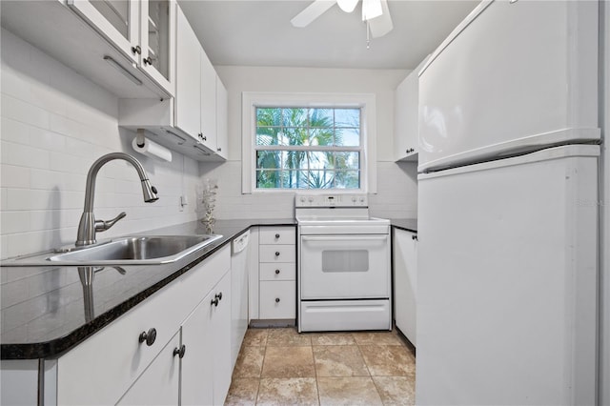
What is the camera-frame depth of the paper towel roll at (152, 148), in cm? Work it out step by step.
Opposite edges: (131, 141), (172, 157)
Actual size across the line of sight ≈ 26.0 cm
Size in pixels = √((172 − 131)² + (157 − 141)²) = 44 px
Focal length ≈ 270 px
Depth = focal length × actual size / size in pixels = 270 × 26.0 / 44 = 159.5 cm
